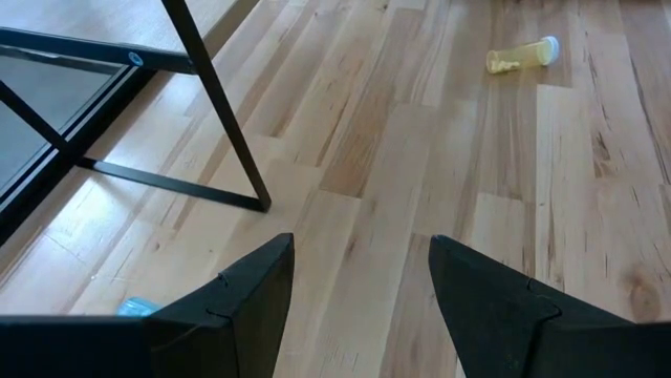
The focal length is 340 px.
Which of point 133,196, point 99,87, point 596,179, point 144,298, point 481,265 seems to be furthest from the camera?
point 99,87

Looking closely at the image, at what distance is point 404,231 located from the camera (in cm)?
25.2

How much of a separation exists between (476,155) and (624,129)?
13.2 centimetres

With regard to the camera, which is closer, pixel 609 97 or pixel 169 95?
pixel 609 97

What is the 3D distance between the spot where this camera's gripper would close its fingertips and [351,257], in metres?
0.138

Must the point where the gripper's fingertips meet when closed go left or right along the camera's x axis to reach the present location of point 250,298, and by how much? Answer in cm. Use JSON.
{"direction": "left", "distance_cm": 2.7}

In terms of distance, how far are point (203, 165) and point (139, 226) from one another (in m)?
0.072

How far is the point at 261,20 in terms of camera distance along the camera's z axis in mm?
427

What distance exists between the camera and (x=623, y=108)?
30.1 cm

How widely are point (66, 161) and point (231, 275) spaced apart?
0.325 meters

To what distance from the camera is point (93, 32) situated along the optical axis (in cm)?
17.2

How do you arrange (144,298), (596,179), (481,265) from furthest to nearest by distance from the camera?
(596,179) > (144,298) > (481,265)

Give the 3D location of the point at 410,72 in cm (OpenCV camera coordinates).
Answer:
(7.5, -12.2, 34.9)

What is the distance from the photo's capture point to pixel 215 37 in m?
0.167

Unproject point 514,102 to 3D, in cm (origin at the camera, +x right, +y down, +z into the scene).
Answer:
(16.5, -8.4, 31.6)

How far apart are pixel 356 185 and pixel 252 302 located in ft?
0.714

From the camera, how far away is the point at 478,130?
0.301 metres

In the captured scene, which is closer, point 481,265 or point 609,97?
point 481,265

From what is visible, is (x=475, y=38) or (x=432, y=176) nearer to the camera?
(x=432, y=176)

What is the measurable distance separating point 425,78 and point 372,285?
0.723ft

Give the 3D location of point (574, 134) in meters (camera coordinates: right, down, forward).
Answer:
(0.204, -0.049, 0.290)

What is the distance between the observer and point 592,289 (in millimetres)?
220

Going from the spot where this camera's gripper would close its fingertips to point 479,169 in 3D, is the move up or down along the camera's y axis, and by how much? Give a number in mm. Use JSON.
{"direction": "up", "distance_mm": 37}

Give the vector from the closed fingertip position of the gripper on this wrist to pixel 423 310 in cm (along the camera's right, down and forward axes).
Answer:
(4.5, 5.8, 11.1)

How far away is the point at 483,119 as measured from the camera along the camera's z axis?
1.008 feet

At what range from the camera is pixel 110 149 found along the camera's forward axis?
32.1cm

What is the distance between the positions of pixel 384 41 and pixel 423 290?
0.282 meters
